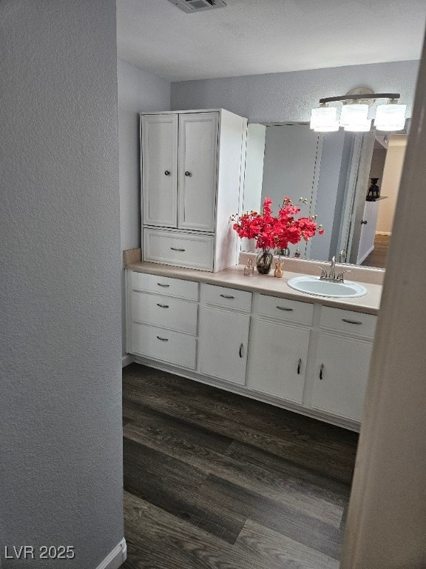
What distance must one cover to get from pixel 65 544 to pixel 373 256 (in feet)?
7.10

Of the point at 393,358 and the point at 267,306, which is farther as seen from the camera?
the point at 267,306

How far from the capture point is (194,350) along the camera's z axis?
107 inches

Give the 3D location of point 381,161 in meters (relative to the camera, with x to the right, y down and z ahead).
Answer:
(0.99, -0.72, 2.23)

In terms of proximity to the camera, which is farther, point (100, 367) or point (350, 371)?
point (350, 371)

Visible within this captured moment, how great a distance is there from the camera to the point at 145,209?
2.86 meters

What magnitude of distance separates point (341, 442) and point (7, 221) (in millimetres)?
2091

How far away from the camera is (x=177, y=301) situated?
2703mm

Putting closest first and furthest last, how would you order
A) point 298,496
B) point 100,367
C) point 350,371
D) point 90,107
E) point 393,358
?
point 393,358 → point 90,107 → point 100,367 → point 298,496 → point 350,371

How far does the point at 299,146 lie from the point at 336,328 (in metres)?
1.28

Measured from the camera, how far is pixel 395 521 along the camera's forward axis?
0.24 m

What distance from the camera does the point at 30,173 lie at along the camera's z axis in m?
0.90

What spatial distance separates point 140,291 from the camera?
284 cm

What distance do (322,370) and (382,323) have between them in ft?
7.16

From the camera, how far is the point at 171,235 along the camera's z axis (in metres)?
2.81

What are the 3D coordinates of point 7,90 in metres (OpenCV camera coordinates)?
(-0.45, -0.42, 0.82)

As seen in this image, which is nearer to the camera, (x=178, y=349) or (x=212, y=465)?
(x=212, y=465)

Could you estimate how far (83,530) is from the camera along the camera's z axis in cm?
128

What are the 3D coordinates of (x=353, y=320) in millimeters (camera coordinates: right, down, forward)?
(784, 200, 2109)

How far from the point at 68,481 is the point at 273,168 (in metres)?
2.28

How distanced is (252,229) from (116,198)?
60.6 inches

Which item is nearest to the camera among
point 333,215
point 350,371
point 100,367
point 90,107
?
point 90,107

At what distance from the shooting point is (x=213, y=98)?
9.31 ft
